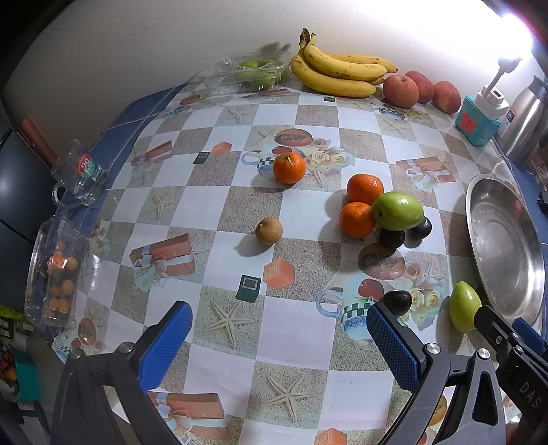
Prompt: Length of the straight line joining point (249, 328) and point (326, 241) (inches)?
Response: 4.4 inches.

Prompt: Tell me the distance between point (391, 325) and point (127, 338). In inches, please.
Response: 10.3 inches.

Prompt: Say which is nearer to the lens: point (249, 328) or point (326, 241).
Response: Point (249, 328).

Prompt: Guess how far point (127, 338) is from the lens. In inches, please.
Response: 7.2 inches.

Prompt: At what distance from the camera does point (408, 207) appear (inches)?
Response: 6.1 inches.

